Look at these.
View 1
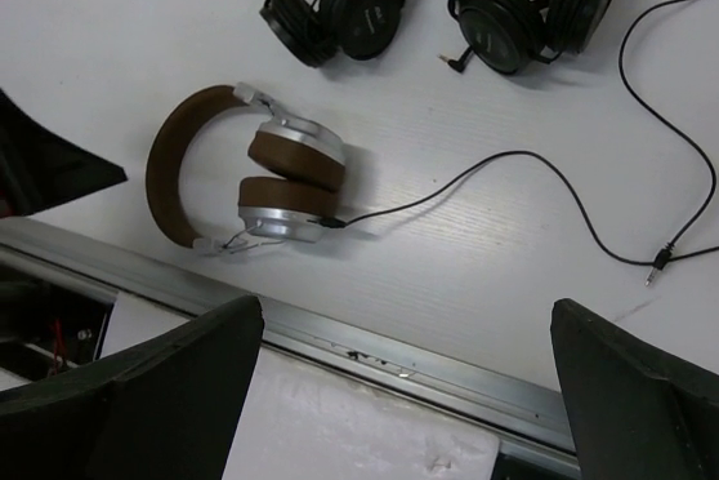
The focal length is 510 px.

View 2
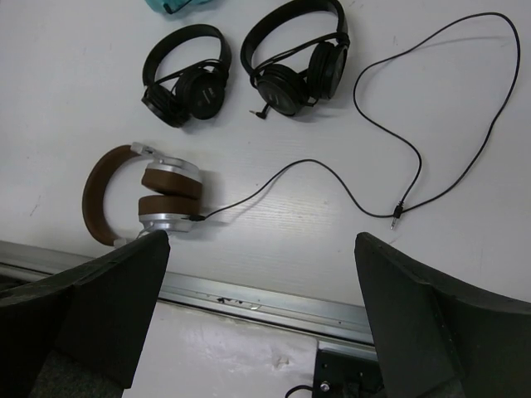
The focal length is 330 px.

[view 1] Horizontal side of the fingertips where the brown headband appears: left
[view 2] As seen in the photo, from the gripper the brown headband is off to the left.
